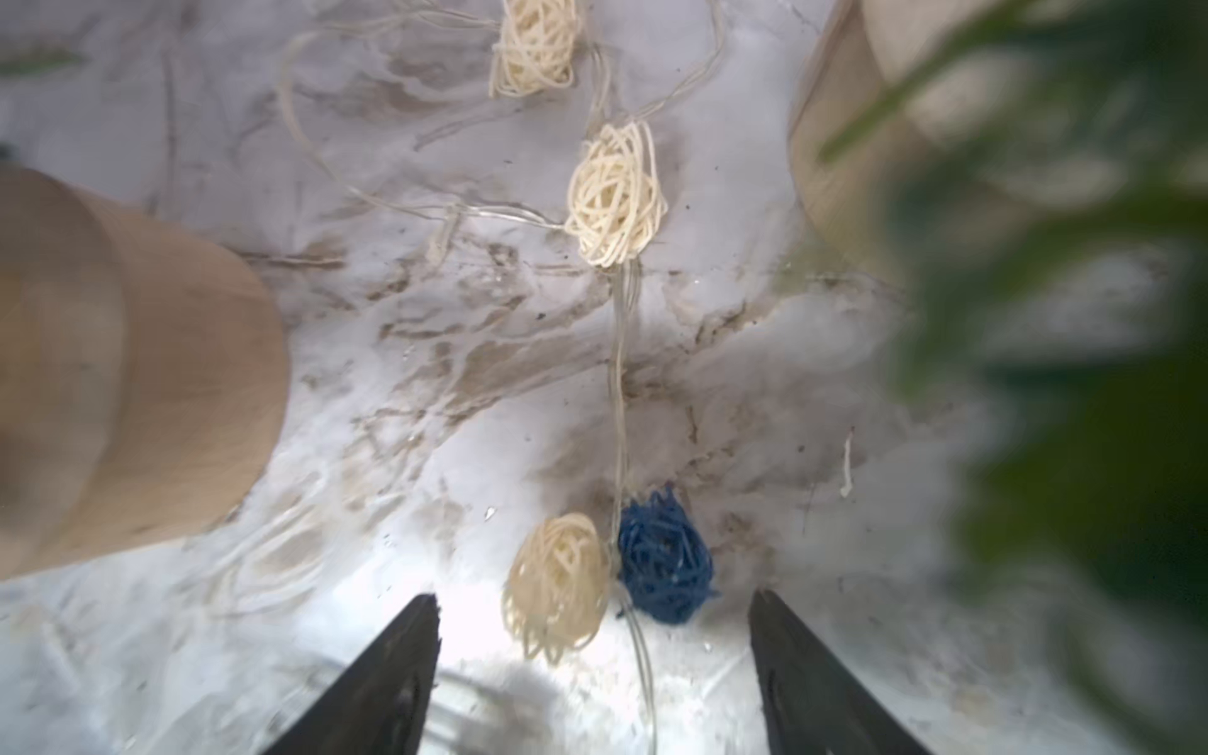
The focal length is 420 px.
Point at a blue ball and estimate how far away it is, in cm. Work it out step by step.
Pixel: (662, 563)
Opposite edges: (620, 580), (703, 539)
Size in the image = √((703 - 620)² + (580 - 539)²) = 93 px
Real size ≈ 2.4 cm
Distance from the camera = focal length × real size / size in the image = 420 × 2.4 / 93 = 10.8 cm
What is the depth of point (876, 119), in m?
0.09
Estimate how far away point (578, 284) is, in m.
0.14
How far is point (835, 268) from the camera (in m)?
0.13
